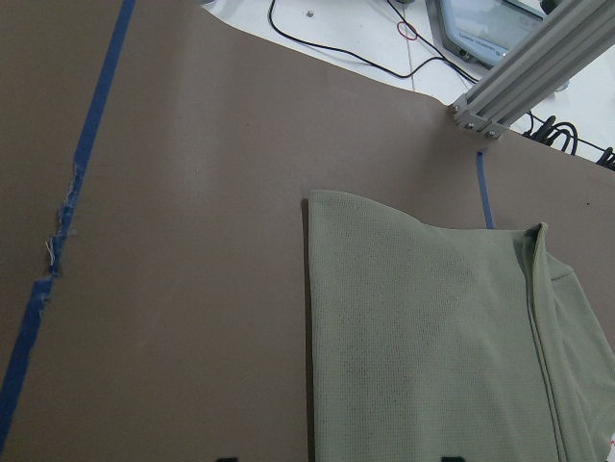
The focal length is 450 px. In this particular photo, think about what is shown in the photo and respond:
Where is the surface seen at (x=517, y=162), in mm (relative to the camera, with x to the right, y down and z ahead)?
(261, -89, 558)

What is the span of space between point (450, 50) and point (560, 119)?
0.871 feet

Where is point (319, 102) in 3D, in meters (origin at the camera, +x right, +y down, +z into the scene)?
(0.012, -0.133, 0.454)

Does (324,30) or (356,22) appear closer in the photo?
(324,30)

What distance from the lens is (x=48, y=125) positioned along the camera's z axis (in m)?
0.33

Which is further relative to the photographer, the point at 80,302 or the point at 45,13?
the point at 45,13

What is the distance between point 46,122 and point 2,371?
0.577ft

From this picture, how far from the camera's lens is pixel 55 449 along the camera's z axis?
0.25 meters

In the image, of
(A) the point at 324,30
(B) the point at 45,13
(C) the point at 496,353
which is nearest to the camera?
(B) the point at 45,13

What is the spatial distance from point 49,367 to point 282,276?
0.547 feet

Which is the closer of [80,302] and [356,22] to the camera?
[80,302]

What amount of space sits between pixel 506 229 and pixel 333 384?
28.3cm

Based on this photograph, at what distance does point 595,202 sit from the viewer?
0.60m

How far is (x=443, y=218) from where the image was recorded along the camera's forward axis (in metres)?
0.46

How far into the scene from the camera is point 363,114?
0.47 m

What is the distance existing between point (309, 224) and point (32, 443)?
0.791 feet

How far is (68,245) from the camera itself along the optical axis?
0.972 ft

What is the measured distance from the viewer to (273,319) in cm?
33.5

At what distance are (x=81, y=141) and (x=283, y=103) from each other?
18.6 centimetres

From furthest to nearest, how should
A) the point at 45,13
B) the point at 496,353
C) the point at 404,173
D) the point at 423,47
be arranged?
1. the point at 423,47
2. the point at 404,173
3. the point at 496,353
4. the point at 45,13

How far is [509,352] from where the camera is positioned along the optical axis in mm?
419

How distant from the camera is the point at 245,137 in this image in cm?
39.6

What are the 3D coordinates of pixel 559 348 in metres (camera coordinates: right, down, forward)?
(0.253, 0.116, 0.448)
